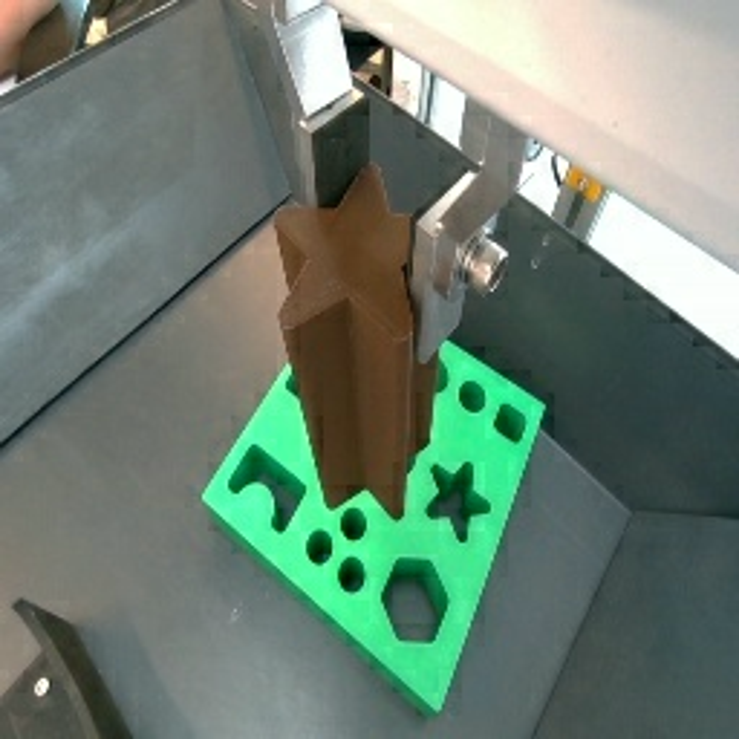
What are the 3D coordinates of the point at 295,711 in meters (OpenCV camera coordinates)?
(-0.053, 0.210, 0.365)

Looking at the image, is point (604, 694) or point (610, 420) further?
point (610, 420)

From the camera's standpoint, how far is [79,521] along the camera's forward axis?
16.68 inches

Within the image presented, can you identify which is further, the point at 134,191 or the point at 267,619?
the point at 134,191

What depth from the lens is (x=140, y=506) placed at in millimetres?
431

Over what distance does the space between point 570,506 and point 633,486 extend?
6.0 cm

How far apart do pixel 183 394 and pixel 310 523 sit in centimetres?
19.8

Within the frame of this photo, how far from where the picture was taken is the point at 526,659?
1.262 feet

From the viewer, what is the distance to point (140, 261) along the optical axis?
515 millimetres

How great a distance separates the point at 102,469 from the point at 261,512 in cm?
18.5

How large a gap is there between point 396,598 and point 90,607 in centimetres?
27.0

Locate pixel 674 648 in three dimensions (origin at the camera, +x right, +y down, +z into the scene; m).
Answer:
(0.237, 0.159, 0.339)

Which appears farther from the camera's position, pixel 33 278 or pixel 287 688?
pixel 33 278

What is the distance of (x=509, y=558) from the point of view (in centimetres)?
42.1

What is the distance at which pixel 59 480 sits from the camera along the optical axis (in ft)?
1.44

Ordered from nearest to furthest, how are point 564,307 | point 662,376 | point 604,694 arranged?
point 604,694 < point 662,376 < point 564,307

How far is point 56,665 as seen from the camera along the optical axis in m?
0.32

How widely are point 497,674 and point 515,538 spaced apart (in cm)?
9.3

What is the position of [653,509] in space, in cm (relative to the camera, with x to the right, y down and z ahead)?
(27.8, 10.0, 42.4)

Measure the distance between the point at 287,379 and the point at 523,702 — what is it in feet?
0.97

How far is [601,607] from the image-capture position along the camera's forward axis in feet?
1.29

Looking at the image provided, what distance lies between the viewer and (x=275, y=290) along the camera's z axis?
54.7 centimetres

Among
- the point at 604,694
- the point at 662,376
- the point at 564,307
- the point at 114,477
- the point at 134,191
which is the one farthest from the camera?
the point at 134,191
